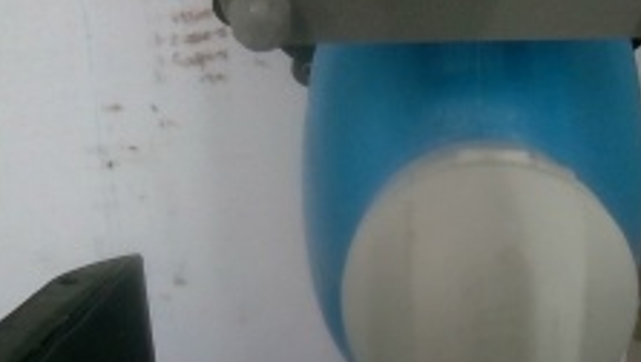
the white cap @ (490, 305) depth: 5.7cm
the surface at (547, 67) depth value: 7.8cm
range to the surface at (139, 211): 36.3cm
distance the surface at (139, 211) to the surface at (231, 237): 5.5cm
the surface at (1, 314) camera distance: 38.4cm
